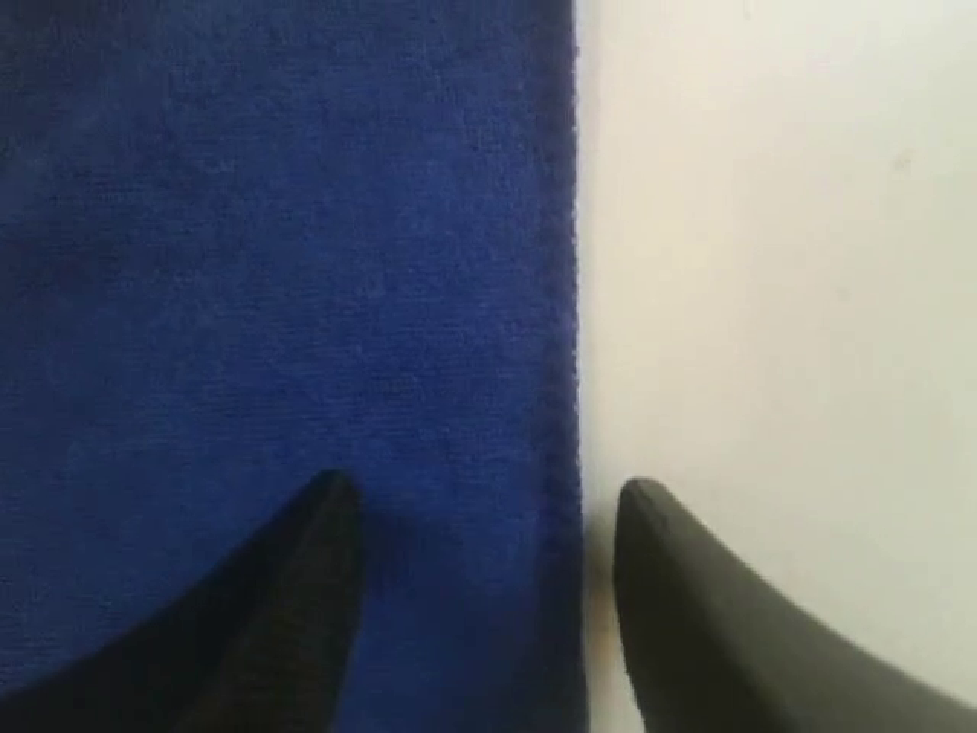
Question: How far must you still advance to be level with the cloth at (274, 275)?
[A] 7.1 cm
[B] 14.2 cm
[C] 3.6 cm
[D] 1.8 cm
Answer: [D] 1.8 cm

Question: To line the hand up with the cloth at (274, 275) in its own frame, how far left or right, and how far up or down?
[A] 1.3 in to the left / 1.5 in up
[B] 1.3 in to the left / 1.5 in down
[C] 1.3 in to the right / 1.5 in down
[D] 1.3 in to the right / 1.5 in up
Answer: [A] 1.3 in to the left / 1.5 in up

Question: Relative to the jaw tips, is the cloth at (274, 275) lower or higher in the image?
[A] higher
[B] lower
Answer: [A] higher

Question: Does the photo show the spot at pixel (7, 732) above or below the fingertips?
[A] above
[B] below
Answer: [B] below

